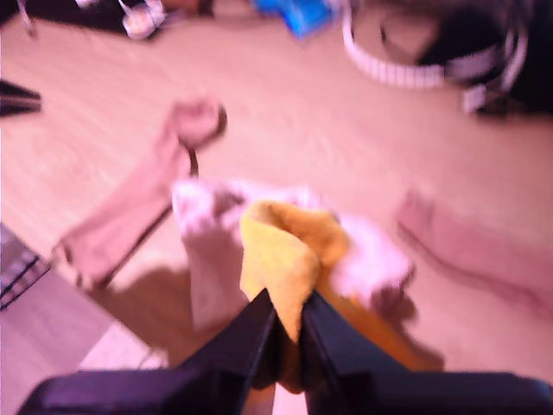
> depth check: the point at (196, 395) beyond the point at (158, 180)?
No
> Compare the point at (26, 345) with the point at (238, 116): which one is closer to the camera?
Should be the point at (238, 116).
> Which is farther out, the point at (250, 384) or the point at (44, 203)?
That would be the point at (44, 203).
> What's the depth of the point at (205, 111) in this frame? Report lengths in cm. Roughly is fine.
About 48 centimeters from the camera.
